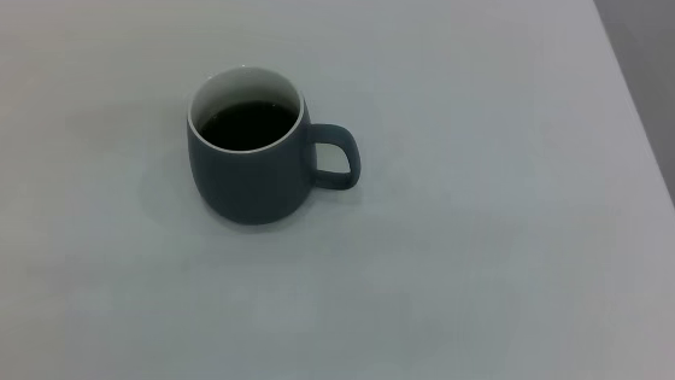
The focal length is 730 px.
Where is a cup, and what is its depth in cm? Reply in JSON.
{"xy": [252, 186], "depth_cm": 52.1}
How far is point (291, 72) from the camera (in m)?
0.643
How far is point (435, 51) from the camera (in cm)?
65.7
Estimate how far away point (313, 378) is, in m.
0.504
